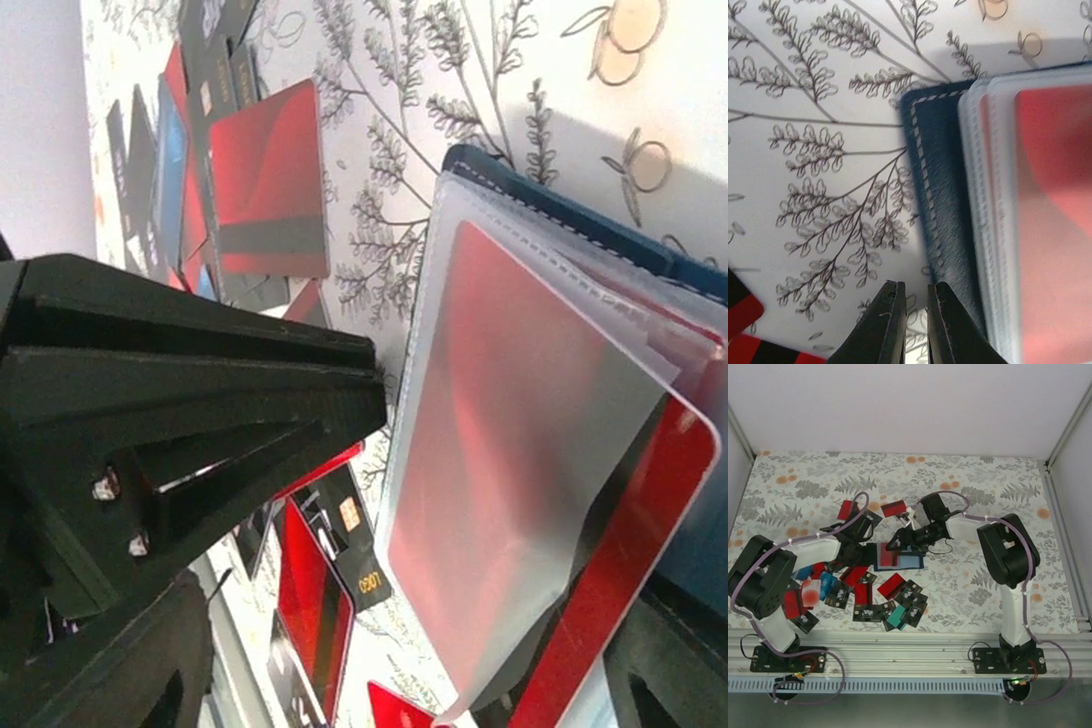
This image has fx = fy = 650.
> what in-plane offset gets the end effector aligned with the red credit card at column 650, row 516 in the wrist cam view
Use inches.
Right by 1.1 in; up by 0.8 in.
